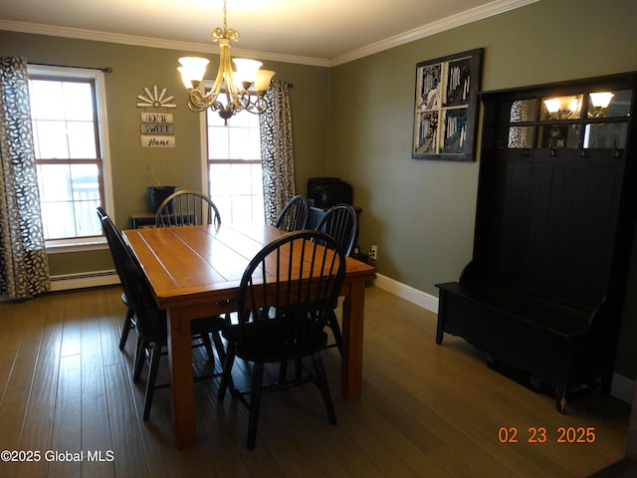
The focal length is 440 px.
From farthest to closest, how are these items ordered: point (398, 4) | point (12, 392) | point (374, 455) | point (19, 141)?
1. point (19, 141)
2. point (398, 4)
3. point (12, 392)
4. point (374, 455)

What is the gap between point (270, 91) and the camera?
4.61 meters

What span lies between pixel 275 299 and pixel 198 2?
2.27 metres

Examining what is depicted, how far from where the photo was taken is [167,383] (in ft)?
8.09

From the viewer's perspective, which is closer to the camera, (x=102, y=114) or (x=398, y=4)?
(x=398, y=4)

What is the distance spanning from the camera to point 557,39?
267cm

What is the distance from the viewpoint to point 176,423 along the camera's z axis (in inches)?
77.4

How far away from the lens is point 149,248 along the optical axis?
261 cm

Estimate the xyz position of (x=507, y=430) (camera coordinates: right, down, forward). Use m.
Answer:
(0.92, 0.94, 2.16)

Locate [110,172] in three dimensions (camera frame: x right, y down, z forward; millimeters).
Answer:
(-1939, -618, 4125)

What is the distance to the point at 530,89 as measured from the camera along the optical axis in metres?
2.67

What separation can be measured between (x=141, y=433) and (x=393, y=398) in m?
1.29

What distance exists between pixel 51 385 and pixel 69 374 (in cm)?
14

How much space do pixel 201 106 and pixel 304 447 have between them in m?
2.01

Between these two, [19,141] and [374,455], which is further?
[19,141]

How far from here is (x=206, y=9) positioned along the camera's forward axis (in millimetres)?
3197

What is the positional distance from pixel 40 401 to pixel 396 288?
115 inches

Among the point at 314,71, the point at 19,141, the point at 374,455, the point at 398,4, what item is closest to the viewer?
the point at 374,455

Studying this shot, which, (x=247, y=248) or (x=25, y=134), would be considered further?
(x=25, y=134)

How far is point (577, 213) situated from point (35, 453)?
3007 millimetres

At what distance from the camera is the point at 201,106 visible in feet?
8.90

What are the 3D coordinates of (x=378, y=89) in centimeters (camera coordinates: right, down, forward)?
(57, -143, 421)

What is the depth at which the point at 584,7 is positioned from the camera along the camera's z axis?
2.51 metres
